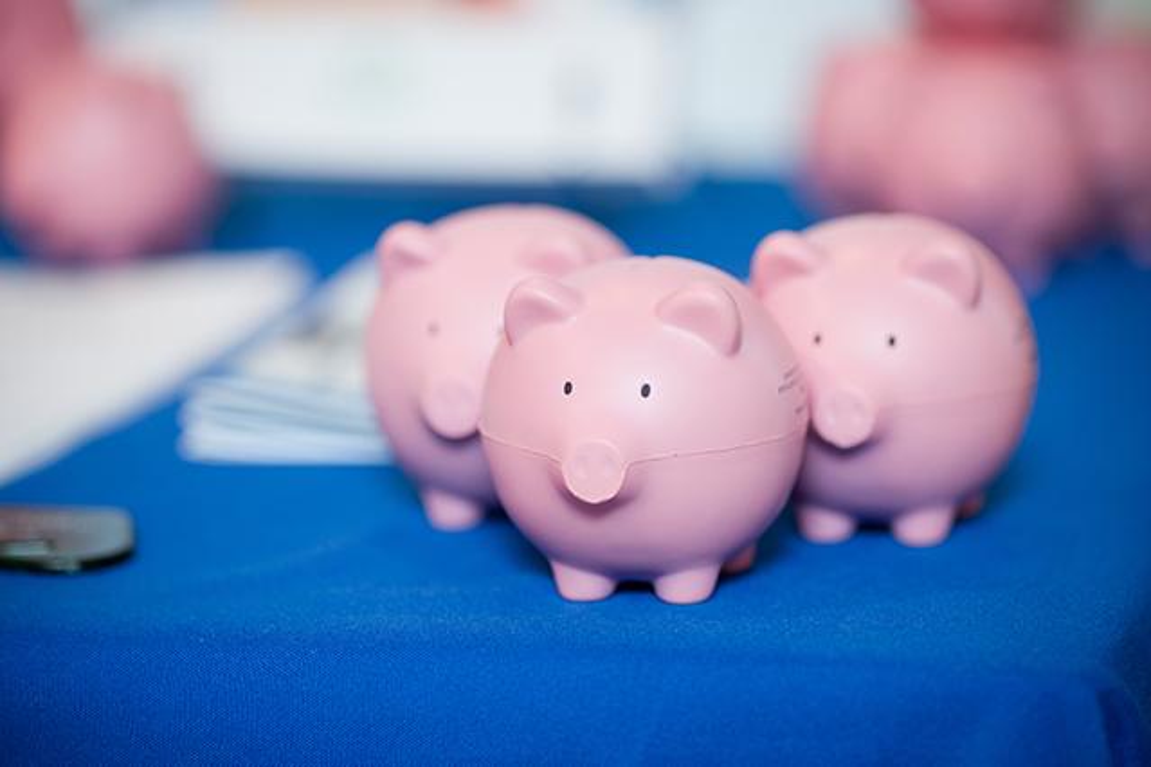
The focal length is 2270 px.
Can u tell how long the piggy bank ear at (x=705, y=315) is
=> 1.9 cm
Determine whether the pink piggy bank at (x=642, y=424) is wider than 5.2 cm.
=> yes
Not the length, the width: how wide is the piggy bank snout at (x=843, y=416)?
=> 1.5 cm
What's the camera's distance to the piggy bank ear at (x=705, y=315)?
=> 51.3 cm
